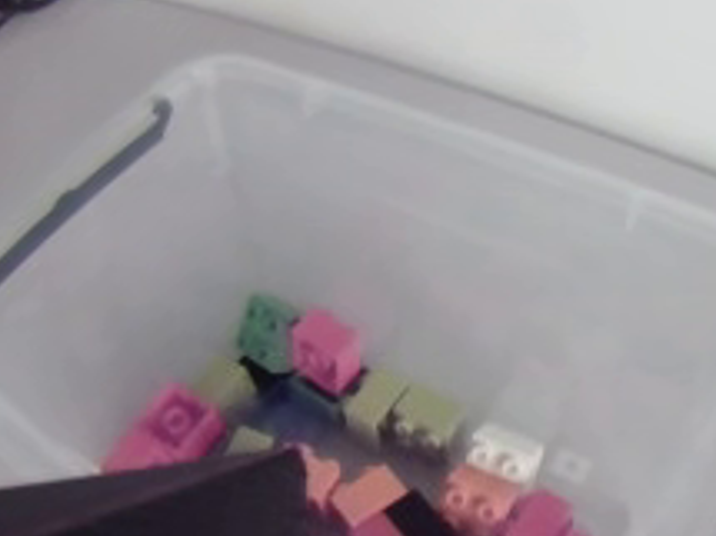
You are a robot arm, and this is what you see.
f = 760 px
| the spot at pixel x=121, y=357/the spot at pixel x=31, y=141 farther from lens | the spot at pixel x=31, y=141 |
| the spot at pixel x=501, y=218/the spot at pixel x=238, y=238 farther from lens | the spot at pixel x=238, y=238 |
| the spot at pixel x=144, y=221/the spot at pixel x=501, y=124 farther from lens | the spot at pixel x=501, y=124 |
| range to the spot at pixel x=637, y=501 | 34 centimetres |
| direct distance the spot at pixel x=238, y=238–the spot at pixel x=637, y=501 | 24 centimetres |
